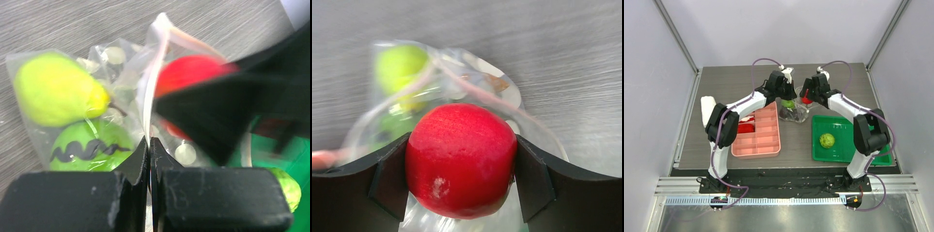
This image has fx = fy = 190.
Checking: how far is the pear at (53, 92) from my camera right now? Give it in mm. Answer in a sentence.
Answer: Along the camera's viewing axis, the pear at (53, 92) is 188 millimeters out.
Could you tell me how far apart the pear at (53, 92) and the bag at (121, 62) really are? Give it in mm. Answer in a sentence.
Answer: The actual distance between the pear at (53, 92) and the bag at (121, 62) is close to 108 millimeters.
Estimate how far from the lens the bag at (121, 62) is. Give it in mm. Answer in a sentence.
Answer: Seen from the camera, the bag at (121, 62) lies at a depth of 266 millimeters.
